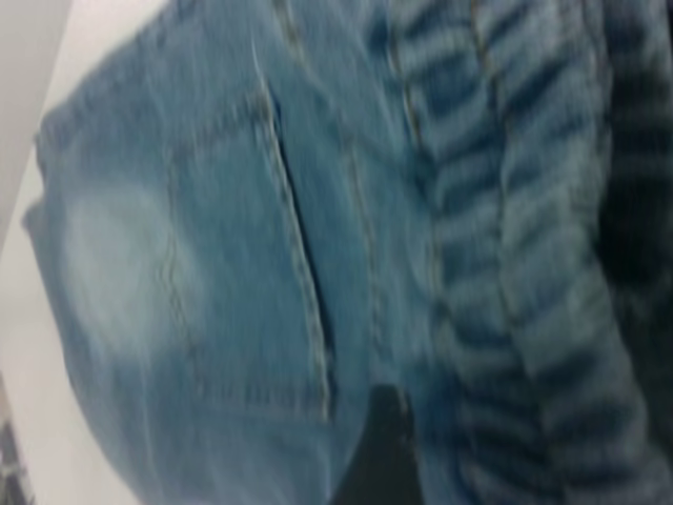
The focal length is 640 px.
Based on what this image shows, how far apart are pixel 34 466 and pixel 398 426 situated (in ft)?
2.840

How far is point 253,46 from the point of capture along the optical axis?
0.249 meters

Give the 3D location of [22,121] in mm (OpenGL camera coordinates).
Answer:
(-262, 117, -549)

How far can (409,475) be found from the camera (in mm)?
92

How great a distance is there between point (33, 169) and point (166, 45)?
33.1cm

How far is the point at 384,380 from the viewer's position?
21.5cm

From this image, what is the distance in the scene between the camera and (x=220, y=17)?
0.864 feet

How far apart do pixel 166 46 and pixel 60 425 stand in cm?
51.0

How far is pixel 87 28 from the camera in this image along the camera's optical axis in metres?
0.402

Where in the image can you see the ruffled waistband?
(505, 253)

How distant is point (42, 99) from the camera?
0.510m

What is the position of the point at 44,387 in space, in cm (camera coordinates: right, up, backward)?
(-31.3, -14.1, -70.7)

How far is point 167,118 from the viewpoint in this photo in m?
0.316

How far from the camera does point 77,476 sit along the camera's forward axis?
0.658m
